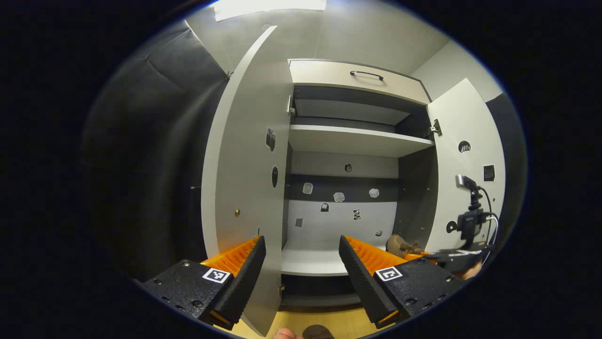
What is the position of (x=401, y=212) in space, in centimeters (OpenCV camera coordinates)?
(39.0, 17.7, 46.8)

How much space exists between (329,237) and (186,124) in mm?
773

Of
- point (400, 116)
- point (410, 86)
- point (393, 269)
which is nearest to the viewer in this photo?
point (393, 269)

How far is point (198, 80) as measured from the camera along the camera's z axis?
0.459 m

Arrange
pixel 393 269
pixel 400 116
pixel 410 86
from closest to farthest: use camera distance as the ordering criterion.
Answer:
pixel 393 269
pixel 410 86
pixel 400 116

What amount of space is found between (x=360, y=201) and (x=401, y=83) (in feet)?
1.752

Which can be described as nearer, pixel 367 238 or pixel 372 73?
pixel 372 73

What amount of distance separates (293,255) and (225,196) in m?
0.450

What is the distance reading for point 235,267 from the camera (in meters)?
0.081

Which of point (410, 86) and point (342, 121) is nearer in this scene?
point (410, 86)

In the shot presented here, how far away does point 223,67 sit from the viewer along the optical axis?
2.088ft

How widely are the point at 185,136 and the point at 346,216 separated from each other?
0.733 m

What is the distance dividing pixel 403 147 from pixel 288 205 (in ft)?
1.511

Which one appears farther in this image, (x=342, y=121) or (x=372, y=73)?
(x=342, y=121)

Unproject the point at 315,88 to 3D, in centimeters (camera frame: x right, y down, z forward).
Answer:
(4.4, -28.4, 38.9)

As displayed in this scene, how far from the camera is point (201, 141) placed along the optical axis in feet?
1.804

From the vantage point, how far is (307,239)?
530 millimetres

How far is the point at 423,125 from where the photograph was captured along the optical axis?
0.350 meters

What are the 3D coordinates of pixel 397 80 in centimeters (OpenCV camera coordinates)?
(34.4, -36.6, 35.4)

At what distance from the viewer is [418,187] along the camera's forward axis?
38.2cm

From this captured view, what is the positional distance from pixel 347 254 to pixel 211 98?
2.806 ft

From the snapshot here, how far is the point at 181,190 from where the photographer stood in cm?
43.6

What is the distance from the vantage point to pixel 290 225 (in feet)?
1.782
